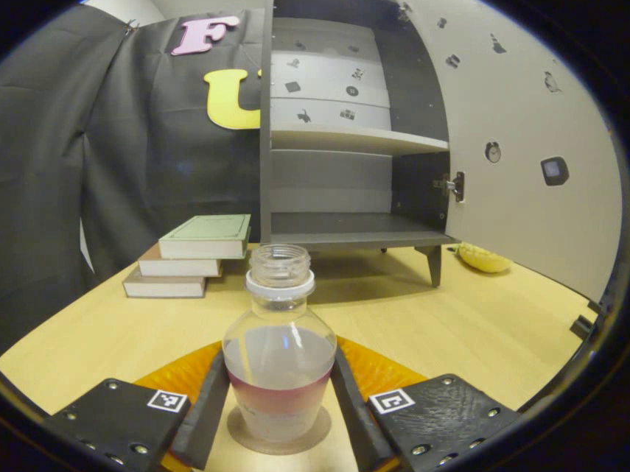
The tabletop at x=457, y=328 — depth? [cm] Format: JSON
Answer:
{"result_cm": 34.4}
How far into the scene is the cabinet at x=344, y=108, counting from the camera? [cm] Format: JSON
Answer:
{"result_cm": 60.8}
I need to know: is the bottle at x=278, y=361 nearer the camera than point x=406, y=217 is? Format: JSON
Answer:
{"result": true}
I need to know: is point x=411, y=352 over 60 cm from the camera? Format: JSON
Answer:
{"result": false}
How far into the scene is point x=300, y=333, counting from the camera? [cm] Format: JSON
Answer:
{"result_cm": 10.4}
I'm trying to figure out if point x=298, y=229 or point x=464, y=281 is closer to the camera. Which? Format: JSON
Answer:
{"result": "point x=298, y=229"}
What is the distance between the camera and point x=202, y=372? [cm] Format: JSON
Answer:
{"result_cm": 9.2}
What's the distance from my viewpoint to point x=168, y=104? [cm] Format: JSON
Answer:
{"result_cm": 61.6}
